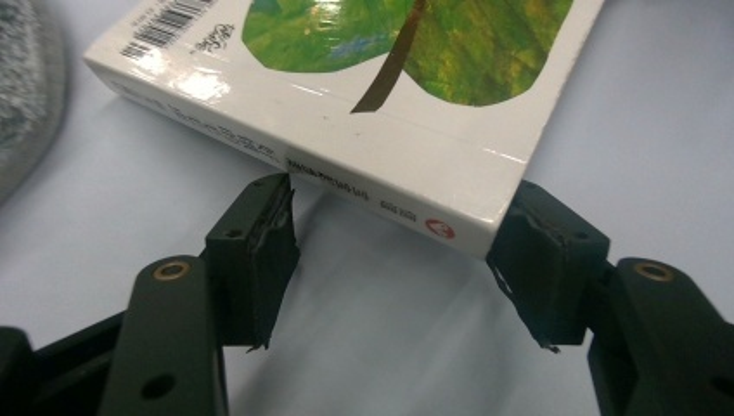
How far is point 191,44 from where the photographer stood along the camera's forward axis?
102 mm

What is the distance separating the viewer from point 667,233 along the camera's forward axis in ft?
0.394

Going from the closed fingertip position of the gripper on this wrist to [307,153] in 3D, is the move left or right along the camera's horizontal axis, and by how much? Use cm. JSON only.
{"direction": "left", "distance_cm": 2.4}

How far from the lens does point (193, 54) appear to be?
10.0cm

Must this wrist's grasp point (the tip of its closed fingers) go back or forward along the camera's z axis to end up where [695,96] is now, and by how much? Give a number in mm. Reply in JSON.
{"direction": "forward", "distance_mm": 26}

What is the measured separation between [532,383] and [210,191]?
4.37 inches

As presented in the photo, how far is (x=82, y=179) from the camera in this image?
118mm

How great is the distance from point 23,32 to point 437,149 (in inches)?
6.18

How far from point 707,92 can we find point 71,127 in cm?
22.5

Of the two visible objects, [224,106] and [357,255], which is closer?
[224,106]

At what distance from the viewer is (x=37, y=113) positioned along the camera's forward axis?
0.124 m

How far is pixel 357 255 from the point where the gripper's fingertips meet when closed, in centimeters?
1.8

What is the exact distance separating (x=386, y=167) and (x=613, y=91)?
10.7cm

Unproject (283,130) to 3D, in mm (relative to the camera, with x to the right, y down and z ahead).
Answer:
(-20, -18, 88)

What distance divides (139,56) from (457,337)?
127 millimetres

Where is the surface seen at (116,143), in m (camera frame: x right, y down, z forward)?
(-0.082, -0.021, 0.123)

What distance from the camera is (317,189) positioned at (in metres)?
0.121

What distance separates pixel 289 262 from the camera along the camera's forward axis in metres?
0.092

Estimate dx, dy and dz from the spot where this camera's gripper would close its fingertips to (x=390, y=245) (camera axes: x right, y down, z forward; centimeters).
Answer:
(-0.3, 0.9, 0.4)

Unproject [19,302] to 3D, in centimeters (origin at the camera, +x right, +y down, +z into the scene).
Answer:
(-10.0, 2.7, 10.7)

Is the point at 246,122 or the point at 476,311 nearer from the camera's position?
the point at 246,122

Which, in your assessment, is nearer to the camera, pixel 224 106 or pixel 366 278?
pixel 224 106

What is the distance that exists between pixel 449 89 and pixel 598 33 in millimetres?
97

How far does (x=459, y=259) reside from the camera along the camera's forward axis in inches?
4.52

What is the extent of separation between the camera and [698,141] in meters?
0.131
